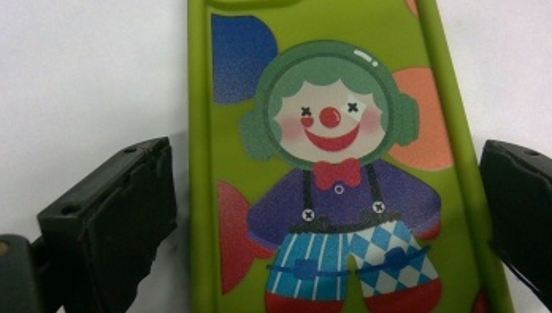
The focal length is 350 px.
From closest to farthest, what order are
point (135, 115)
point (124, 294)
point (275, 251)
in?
point (124, 294) → point (275, 251) → point (135, 115)

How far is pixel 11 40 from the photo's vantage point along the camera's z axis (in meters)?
0.117

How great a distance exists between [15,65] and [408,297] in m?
0.137

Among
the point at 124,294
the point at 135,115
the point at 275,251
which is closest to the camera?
the point at 124,294

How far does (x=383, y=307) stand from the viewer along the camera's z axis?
0.082m

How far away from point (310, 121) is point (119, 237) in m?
0.054

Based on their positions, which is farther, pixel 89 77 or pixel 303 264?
pixel 89 77

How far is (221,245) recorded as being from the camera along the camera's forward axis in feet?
0.289

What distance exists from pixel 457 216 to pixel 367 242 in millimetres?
24

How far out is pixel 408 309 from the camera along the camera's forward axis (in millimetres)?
82

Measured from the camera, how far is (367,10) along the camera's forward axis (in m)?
0.101

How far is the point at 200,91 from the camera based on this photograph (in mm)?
97

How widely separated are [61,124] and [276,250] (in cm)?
7.8

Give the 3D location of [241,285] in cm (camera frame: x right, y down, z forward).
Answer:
(-0.8, 3.1, 8.6)

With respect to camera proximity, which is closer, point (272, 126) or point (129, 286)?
point (129, 286)

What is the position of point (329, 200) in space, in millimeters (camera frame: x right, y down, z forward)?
(14, 11, 89)

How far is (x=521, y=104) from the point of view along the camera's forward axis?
4.04 inches

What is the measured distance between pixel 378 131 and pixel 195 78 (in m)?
0.053

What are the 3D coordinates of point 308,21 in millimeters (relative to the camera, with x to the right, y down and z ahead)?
(10, -41, 102)

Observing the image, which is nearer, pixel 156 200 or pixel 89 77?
pixel 156 200

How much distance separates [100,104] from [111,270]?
0.065 metres

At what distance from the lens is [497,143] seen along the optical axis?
8.2 cm

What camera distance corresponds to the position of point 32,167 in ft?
0.347
